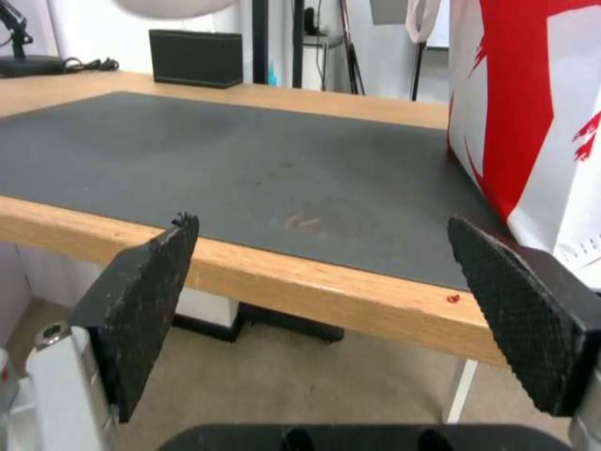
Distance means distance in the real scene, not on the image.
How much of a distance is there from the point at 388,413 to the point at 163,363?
0.822 metres

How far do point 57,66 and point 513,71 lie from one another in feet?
3.348

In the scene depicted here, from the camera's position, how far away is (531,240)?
0.734 feet

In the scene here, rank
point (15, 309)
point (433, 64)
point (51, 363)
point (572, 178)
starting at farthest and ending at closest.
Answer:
point (433, 64)
point (15, 309)
point (572, 178)
point (51, 363)

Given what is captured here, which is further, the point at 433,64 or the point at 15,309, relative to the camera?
the point at 433,64

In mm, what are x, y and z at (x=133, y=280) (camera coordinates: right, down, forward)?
(-46, 12, 84)

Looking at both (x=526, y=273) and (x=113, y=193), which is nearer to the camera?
(x=526, y=273)

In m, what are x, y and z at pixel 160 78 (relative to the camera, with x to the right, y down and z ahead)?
(-0.364, -0.281, 0.787)

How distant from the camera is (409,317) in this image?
8.17 inches

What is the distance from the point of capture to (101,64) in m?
0.889

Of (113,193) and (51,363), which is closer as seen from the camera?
(51,363)

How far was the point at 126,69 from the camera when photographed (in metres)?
0.937

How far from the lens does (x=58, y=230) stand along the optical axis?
0.259 metres

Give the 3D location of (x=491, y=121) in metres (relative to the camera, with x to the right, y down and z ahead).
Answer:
(0.160, -0.064, 0.255)

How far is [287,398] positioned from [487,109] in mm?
969

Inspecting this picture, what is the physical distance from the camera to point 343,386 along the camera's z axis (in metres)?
1.087

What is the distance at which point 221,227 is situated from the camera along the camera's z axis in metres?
0.262

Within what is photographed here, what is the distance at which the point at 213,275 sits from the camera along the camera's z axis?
23.3 centimetres

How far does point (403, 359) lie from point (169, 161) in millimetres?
1085

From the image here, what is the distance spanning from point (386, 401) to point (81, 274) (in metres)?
1.255

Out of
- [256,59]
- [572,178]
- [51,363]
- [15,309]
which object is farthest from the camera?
[15,309]

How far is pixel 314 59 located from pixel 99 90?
1382 mm

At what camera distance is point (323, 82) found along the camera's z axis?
6.334ft
